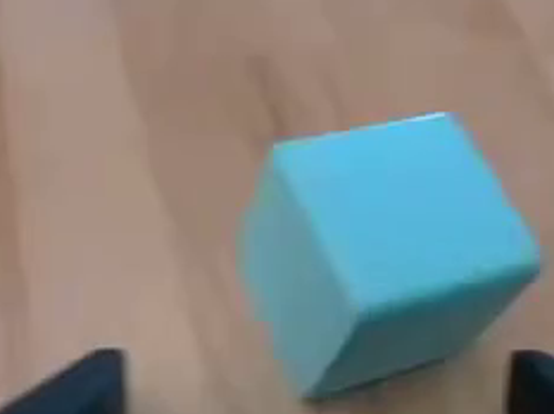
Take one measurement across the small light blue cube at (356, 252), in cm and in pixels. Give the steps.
Actual size: about 4.2 cm
Edge pixels: (248, 290), (507, 200)
Apparent size = sqrt((507 - 248)^2 + (290 - 200)^2) = 274 px
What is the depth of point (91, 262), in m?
0.126
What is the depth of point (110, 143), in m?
0.140
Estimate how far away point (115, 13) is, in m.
0.159
